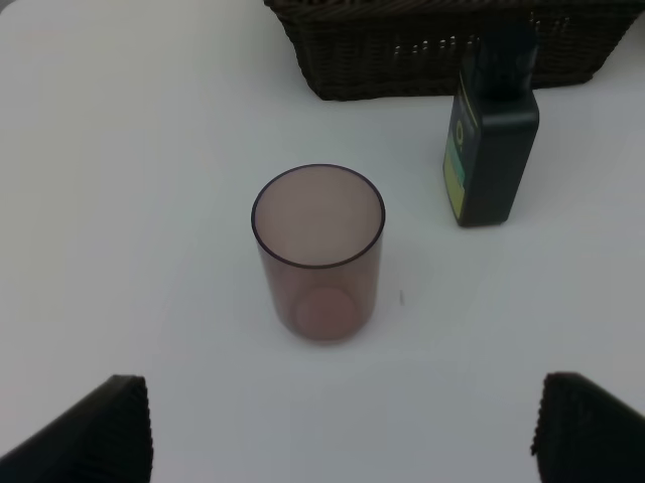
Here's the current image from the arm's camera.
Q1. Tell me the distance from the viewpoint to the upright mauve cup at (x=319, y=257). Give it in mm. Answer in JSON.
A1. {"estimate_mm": 384}

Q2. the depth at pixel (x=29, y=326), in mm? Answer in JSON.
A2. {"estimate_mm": 380}

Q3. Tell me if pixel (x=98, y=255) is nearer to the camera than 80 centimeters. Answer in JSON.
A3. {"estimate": true}

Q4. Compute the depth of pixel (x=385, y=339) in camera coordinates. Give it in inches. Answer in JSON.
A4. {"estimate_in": 14.7}

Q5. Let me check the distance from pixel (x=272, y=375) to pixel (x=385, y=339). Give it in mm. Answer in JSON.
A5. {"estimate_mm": 72}

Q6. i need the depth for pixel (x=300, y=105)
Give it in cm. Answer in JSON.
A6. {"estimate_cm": 49.9}

